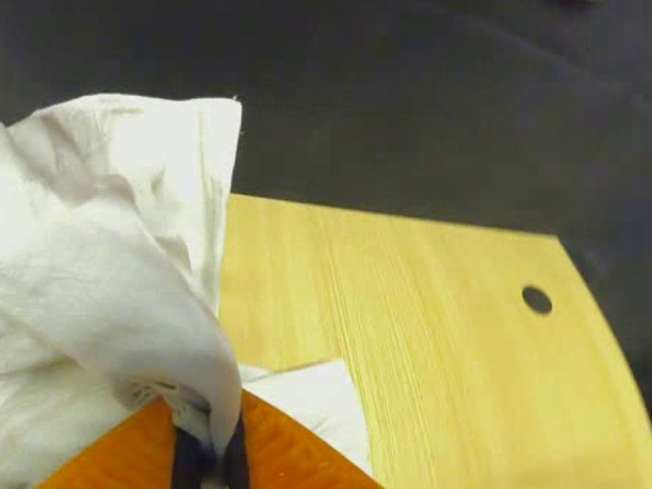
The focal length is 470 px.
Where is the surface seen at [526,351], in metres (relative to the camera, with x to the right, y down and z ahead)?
(0.250, 0.151, 0.514)

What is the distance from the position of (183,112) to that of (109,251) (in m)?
0.057

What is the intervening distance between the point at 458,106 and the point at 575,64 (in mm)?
150

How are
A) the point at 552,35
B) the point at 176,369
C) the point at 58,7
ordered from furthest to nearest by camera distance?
the point at 552,35 → the point at 58,7 → the point at 176,369

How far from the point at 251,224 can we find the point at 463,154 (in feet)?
0.853

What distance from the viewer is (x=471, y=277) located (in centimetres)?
57.8

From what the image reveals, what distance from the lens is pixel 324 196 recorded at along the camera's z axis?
54.8 centimetres

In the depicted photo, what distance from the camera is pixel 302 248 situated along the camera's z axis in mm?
514

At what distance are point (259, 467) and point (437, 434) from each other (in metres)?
0.352

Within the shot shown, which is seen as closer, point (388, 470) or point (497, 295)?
point (388, 470)

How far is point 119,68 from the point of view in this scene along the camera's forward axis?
0.354 metres

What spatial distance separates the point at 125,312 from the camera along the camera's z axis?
0.377ft

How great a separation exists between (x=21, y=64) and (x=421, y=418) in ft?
1.747

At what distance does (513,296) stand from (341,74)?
0.396 meters

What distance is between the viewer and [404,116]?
44.0 centimetres

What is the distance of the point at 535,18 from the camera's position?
0.352 meters

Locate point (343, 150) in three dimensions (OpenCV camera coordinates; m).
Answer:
(0.021, -0.112, 0.479)

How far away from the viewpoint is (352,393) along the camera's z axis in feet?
1.292

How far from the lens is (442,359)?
465mm

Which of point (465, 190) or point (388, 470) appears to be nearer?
point (388, 470)

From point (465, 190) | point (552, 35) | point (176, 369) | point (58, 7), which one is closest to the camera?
point (176, 369)

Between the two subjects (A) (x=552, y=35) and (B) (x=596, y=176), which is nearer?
(A) (x=552, y=35)

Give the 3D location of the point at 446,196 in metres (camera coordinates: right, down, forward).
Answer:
(0.157, -0.065, 0.577)
